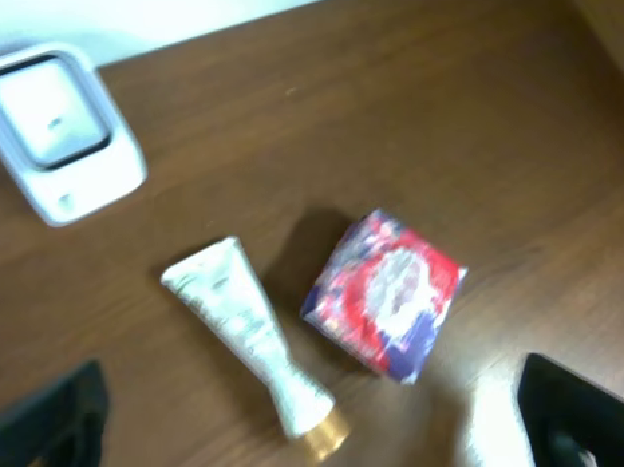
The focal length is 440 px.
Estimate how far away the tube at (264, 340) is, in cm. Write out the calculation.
Real size ≈ 21.1 cm
Edges: (195, 255), (343, 438)
Apparent size = √((343 - 195)² + (438 - 255)²) = 235 px
Distance = focal length · real size / apparent size = 440 · 21.1 / 235 = 39.5 cm
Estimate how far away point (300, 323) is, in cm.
44.3
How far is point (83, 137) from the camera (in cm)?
36.2
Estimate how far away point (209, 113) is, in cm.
47.8
